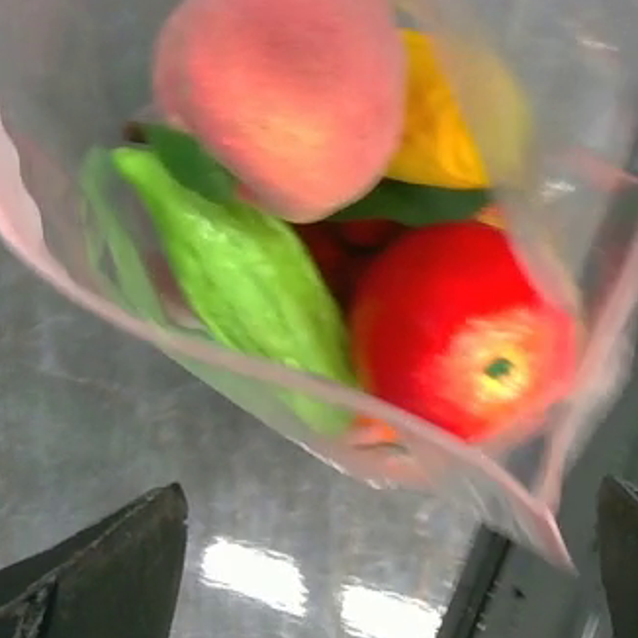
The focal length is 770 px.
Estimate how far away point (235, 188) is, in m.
0.215
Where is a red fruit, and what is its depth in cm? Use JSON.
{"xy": [458, 343], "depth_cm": 24.4}
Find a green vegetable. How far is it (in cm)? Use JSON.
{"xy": [255, 286], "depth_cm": 22.9}
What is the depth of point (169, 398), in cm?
40.4
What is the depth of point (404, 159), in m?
0.253
